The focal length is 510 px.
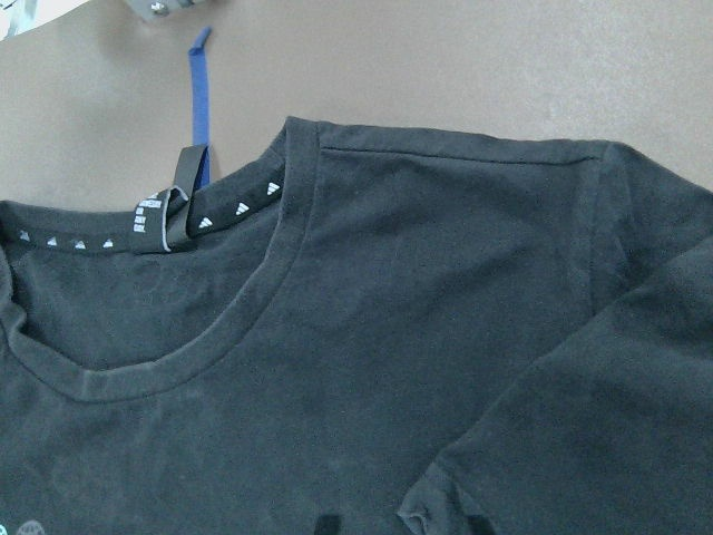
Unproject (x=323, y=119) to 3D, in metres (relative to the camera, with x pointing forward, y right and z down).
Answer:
(0.261, -0.017, -0.074)

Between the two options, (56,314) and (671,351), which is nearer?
(671,351)

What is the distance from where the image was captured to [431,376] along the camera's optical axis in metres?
0.214

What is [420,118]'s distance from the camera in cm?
24.7

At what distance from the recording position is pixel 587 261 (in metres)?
0.202

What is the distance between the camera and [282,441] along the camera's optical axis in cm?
22.4

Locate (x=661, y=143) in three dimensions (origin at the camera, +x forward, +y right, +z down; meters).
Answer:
(0.216, 0.127, -0.052)

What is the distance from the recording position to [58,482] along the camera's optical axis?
0.808ft

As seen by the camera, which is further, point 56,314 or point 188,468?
point 56,314

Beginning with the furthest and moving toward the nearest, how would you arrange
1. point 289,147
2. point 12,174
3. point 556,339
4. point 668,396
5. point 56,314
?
1. point 12,174
2. point 56,314
3. point 289,147
4. point 556,339
5. point 668,396

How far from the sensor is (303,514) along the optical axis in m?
0.215

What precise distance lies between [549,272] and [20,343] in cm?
26.2

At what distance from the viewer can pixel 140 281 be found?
0.263 metres

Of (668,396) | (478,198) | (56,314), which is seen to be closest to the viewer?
(668,396)

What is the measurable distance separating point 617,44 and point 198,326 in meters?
0.233

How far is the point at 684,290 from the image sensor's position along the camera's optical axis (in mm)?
184

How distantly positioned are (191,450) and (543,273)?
0.567ft

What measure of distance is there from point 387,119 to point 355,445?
0.152m

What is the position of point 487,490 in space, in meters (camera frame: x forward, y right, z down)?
(0.193, 0.049, 0.084)

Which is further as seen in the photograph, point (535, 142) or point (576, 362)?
point (535, 142)

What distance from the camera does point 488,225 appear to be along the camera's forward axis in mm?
221

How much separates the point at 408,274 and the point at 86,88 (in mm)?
230

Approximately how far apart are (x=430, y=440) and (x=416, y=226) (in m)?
0.091
